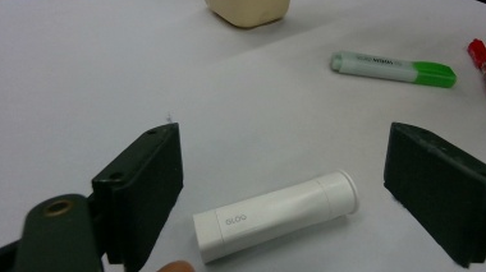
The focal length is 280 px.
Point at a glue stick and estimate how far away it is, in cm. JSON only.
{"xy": [279, 215], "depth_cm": 13.9}
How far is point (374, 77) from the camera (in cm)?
27.0
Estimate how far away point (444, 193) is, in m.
0.07
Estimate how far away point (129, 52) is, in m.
0.26
